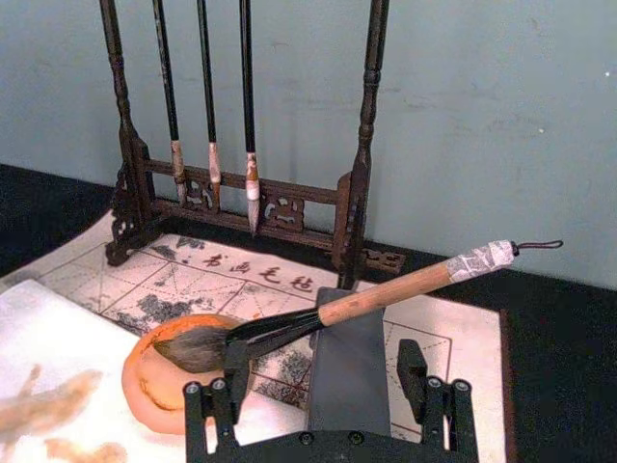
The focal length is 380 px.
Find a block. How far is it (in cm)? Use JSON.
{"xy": [347, 371], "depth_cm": 22.2}
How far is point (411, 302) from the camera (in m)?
0.366
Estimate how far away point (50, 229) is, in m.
0.492
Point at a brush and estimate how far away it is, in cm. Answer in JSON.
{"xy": [387, 292], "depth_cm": 21.3}
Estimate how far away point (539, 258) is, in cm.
41.4
